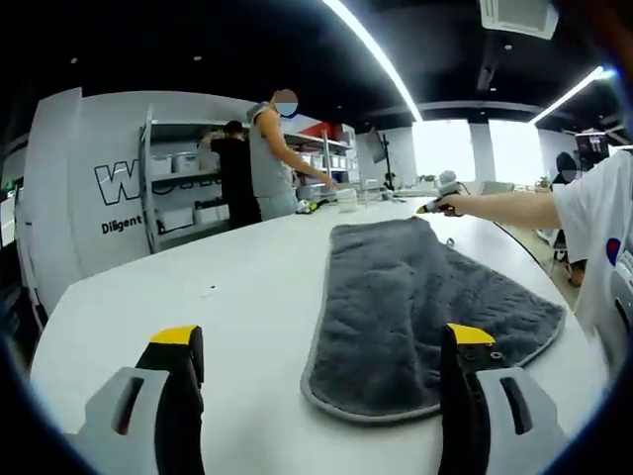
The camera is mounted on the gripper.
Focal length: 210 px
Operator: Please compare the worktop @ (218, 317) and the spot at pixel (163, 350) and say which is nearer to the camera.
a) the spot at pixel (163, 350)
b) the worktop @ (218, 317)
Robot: a)
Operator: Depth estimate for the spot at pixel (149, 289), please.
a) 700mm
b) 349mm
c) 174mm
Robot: b)
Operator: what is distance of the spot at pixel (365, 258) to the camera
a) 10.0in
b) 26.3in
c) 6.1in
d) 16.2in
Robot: d)
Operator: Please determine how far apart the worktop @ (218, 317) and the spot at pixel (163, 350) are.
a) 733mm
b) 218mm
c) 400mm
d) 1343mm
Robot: b)
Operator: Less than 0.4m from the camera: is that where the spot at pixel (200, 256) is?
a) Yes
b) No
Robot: b)
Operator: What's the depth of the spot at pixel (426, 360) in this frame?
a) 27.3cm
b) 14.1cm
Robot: b)
